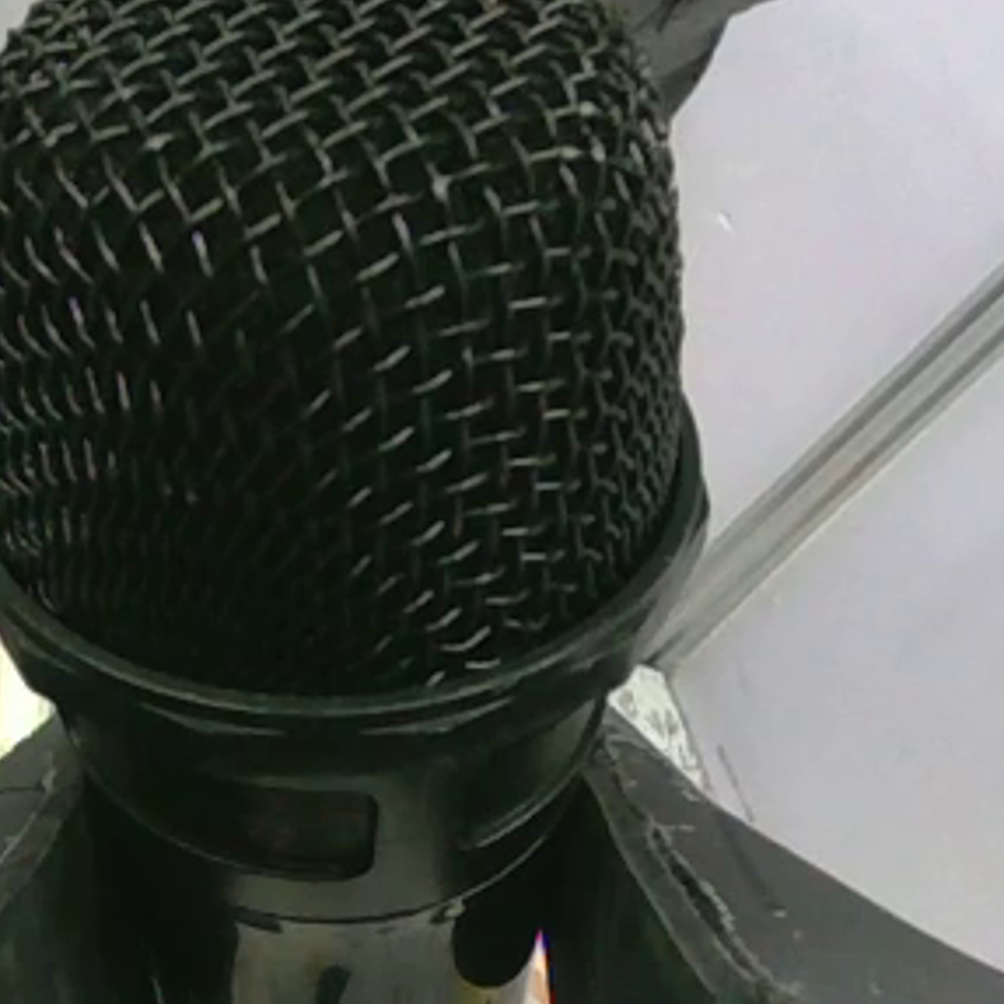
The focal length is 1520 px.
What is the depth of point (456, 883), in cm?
10.2
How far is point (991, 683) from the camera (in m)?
0.846
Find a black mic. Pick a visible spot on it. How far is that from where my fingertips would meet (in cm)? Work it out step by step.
Where the fingertips would meet: at (338, 718), depth: about 14.9 cm
Black mic: at (337, 460), depth: about 7.8 cm
Ahead = object depth - fingertip depth = 7.8 - 14.9 = -7.1 cm
Right of the fingertips: about 0.0 cm
Down from the fingertips: about -2.2 cm
Distance = sqrt(ahead^2 + right^2 + down^2) = sqrt((-7.1)^2 + 0.0^2 + (-2.2)^2) = 7.4 cm
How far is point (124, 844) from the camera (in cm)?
10.9
